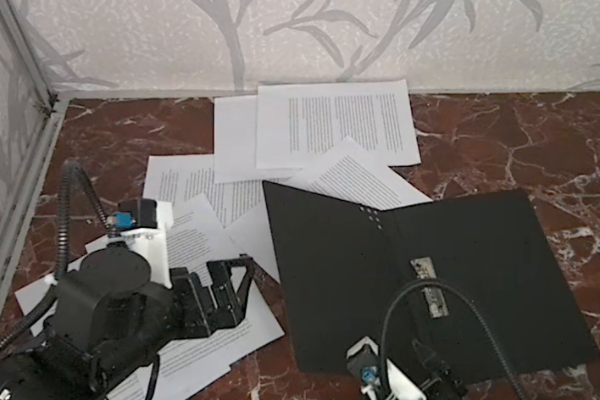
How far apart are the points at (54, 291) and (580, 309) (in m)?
0.77
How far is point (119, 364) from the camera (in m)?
0.53
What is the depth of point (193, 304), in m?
0.60
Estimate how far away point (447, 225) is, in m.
1.06
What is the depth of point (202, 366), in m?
0.90
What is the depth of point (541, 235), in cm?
104.5
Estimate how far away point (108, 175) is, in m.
1.12
